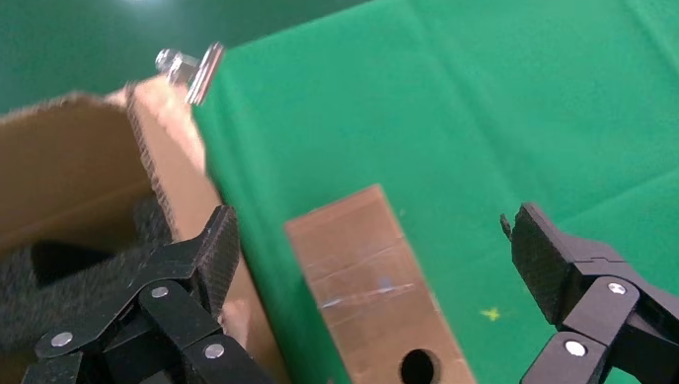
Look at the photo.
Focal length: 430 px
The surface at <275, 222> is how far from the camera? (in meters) Roughly 0.446 m
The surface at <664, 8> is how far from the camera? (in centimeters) Roughly 51.5 cm
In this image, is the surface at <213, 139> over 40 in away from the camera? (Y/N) N
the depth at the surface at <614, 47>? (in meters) Roughly 0.501 m
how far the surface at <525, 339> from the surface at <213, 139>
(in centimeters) Roughly 38.7 cm
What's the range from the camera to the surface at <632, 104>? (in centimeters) Roughly 48.9 cm
